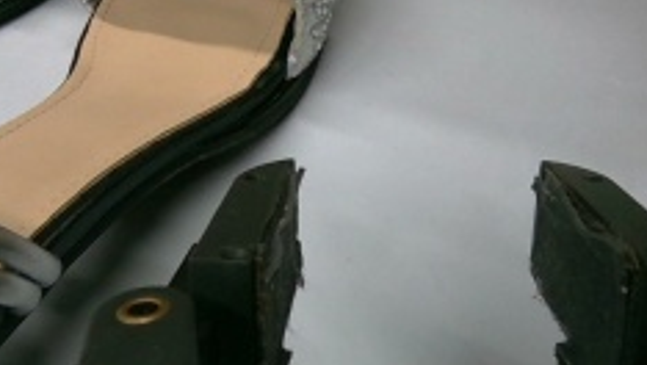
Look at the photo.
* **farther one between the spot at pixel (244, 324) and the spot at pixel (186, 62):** spot at pixel (186, 62)
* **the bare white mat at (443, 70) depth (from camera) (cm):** 17.7
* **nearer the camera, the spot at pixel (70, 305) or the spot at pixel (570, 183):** spot at pixel (570, 183)
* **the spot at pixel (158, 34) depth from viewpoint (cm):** 19.1
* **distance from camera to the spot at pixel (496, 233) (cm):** 14.2
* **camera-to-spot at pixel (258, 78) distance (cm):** 16.8
